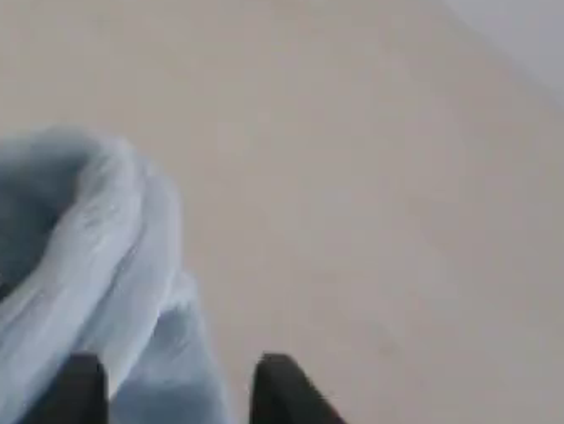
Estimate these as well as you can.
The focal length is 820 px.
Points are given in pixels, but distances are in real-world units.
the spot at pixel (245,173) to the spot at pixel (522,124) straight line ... 0.209 metres
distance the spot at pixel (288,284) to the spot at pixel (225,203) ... 0.046 metres
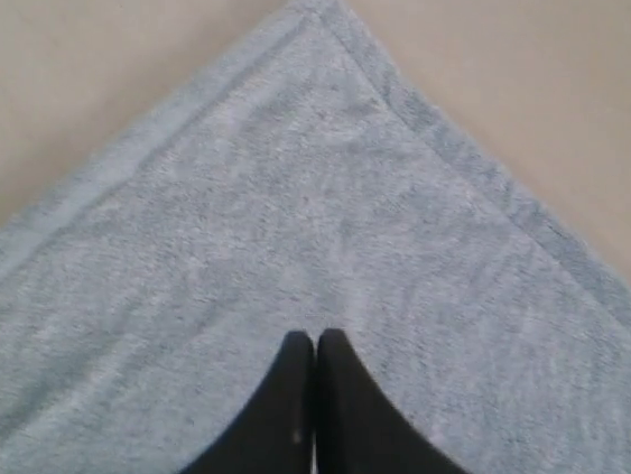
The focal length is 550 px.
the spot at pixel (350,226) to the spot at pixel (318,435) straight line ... 0.166 metres
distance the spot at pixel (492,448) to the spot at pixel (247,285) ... 0.132 metres
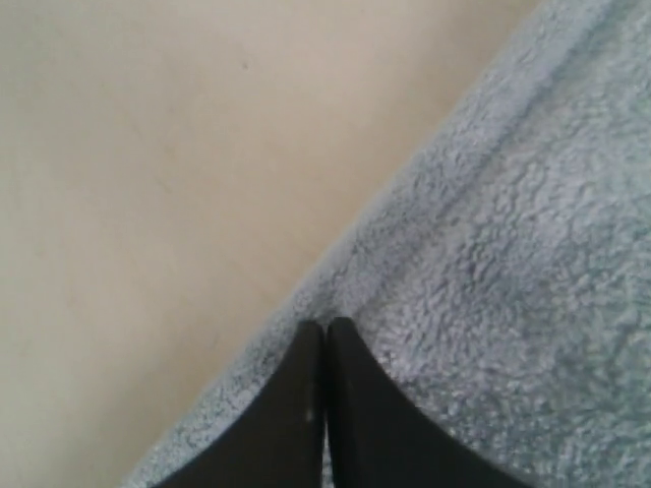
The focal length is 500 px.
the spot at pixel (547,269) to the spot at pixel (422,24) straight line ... 0.070 metres
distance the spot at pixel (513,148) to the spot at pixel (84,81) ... 0.154 metres
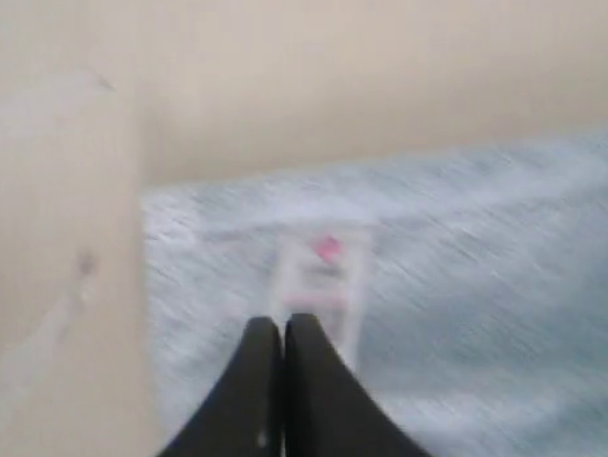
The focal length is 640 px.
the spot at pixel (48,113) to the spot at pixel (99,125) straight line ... 0.024 metres
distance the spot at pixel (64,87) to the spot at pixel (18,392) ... 0.124 metres
